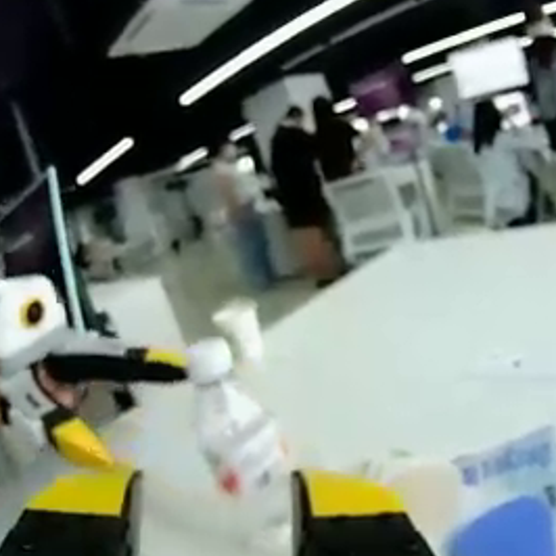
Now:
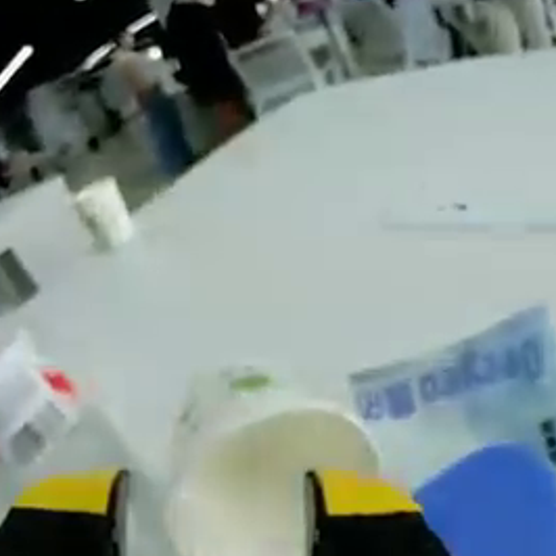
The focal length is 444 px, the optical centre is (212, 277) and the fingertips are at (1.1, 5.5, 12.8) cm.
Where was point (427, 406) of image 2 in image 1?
[483, 480]
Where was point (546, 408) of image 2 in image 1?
[550, 481]
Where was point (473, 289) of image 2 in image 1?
[517, 418]
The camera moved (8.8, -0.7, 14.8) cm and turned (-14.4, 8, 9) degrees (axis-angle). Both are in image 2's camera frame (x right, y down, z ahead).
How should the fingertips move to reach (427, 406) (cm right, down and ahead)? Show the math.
Same point in image 1: (483, 480)
Lens distortion: too large to triangulate
Depth ≈ 17.3 cm
Right of the camera ≈ 9.5 cm
Down from the camera ≈ 5.7 cm
From the fingertips = (right, down, depth) − fingertips = (9.5, 5.7, 17.3) − (1.1, 5.5, 12.8) = (8.4, 0.2, 4.5) cm
If I closed now, would that point be between the fingertips? no
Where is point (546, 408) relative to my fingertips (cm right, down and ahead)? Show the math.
Same point in image 1: (550, 481)
Lens distortion: too large to triangulate
Depth ≈ 13.3 cm
Right of the camera ≈ 13.2 cm
Down from the camera ≈ 5.2 cm
From the fingertips = (right, down, depth) − fingertips = (13.2, 5.2, 13.3) − (1.1, 5.5, 12.8) = (12.1, -0.3, 0.5) cm
If I closed now, would that point be between the fingertips? no
